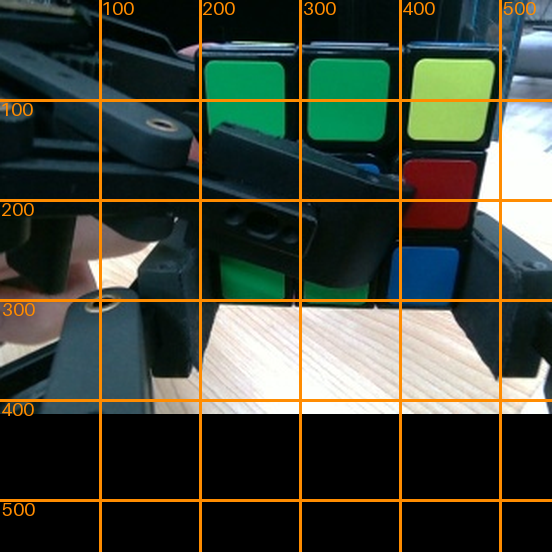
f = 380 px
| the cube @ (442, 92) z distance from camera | 6.7 cm |
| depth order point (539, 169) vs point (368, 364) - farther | Point (539, 169) |
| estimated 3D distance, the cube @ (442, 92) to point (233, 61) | 3.8 cm |
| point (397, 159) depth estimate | 7.2 cm |
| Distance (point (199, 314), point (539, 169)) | 44.8 cm |
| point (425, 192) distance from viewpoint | 7.4 cm |
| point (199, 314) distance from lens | 7.8 cm |
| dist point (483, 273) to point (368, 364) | 15.7 cm |
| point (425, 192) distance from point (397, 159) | 0.9 cm |
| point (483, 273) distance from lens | 7.5 cm |
